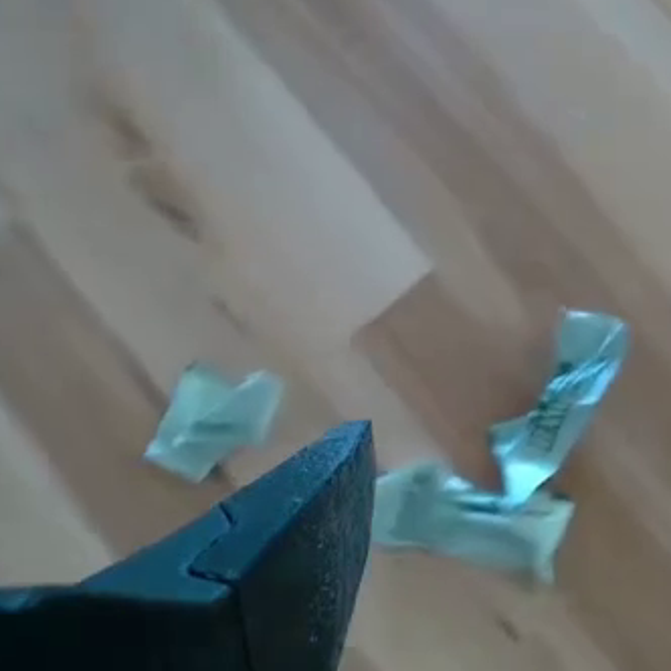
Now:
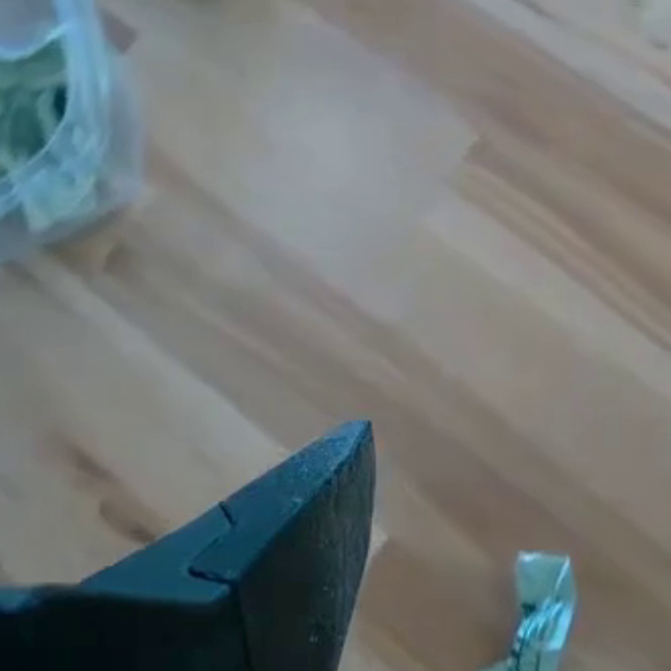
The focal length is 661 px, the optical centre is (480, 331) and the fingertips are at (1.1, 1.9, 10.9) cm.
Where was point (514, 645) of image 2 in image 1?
[541, 398]
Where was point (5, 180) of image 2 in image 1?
out of view
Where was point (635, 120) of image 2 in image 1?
out of view
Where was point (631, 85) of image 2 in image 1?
out of view
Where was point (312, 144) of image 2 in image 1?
out of view
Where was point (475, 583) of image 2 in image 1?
[509, 344]
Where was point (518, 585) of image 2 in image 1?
[557, 344]
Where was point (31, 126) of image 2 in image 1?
out of view
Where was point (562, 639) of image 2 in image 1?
[597, 395]
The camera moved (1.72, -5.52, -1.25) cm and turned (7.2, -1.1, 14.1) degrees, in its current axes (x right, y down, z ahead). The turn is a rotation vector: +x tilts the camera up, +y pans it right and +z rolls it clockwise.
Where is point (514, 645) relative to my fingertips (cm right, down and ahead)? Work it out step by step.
In image 1: (541, 398)
Lens distortion: small
Corrected for the turn = (541, 398) rotated by (-7.2, 1.1, -14.1) degrees = (580, 464)
Shift in y = 464 - 645 = -181 px
Pixels from centre = 464 - 331 = 133 px
Depth = (focal length · move down - pixels from centre · move ahead) / shift = (661 · (-5.52) - 133 · (-1.25)) / (-181) = (-3648.72 - (-166.25)) / (-181) = -3482.47 / (-181) = 19.2 cm
Right of the camera = (x - centre x) · depth / focal length = (514 - 480) · 19.2 / 661 = 1.0 cm
Down from the camera = (y - centre y) · depth / focal length = (645 - 331) · 19.2 / 661 = 9.1 cm
From the fingertips = (right, down, depth) - fingertips = (1.0, 9.1, 19.2) - (1.1, 1.9, 10.9) = (-0.1, 7.2, 8.3) cm
Between the fingers? no
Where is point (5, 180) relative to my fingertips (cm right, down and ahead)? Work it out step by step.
In image 1: out of view, so can't triangulate
Depth ≈ 23.1 cm
Right of the camera ≈ -16.9 cm
Down from the camera ≈ -5.4 cm
From the fingertips = (right, down, depth) - fingertips = (-16.9, -5.4, 23.1) - (1.1, 1.9, 10.9) = (-18.0, -7.3, 12.2) cm
Between the fingers? no
